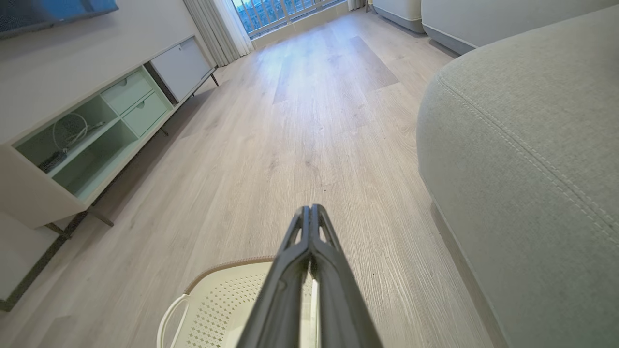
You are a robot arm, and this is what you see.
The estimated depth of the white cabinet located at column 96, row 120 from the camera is 1.34 metres.
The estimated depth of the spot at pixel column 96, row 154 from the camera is 1.52 metres.
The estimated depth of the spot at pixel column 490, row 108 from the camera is 0.31 metres.
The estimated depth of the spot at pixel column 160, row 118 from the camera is 1.67 metres.
